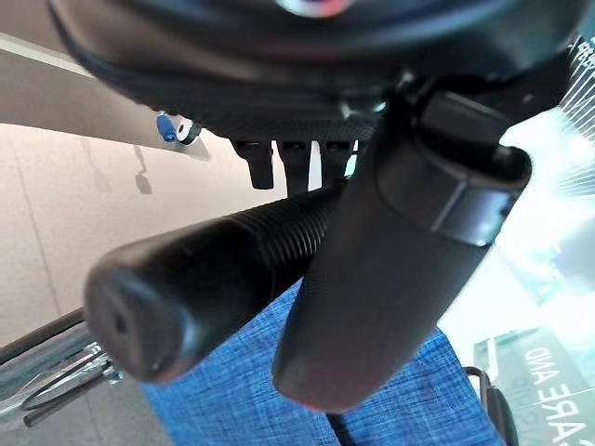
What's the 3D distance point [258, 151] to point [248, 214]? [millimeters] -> 62 mm
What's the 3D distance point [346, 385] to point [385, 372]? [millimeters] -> 10 mm
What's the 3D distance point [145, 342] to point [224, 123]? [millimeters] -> 48 mm
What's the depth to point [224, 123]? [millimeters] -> 64 mm
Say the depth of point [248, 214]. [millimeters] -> 77 mm
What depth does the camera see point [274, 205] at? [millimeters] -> 83 mm
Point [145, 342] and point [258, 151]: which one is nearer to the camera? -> Point [145, 342]
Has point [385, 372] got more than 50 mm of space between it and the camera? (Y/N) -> Y
